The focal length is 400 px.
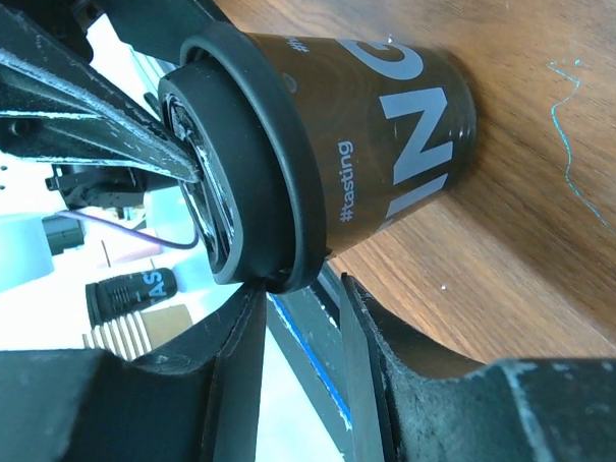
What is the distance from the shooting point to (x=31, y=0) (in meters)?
0.144

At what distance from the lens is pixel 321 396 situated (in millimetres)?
344

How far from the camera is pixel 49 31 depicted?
153 mm

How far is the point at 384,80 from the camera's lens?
0.125m

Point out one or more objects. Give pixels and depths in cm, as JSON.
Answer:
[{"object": "cup wall", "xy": [383, 117], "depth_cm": 12.1}]

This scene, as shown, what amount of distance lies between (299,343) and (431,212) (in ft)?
0.682

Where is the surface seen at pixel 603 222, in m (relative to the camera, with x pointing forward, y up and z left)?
(0.130, 0.003, -0.097)

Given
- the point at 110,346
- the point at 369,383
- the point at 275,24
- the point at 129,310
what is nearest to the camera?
the point at 369,383

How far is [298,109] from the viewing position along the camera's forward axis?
10.5 centimetres

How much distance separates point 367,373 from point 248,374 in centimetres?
2.7

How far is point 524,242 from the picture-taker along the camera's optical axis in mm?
156

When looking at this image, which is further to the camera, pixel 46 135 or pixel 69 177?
pixel 69 177

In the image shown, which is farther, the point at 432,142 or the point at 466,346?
the point at 466,346

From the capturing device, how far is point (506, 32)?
14.0cm

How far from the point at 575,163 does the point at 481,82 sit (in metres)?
0.047

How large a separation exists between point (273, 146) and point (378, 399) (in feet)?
0.206

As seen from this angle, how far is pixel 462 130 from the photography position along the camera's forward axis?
0.478ft

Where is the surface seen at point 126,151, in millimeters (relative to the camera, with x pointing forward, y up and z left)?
(144, 29, 65)
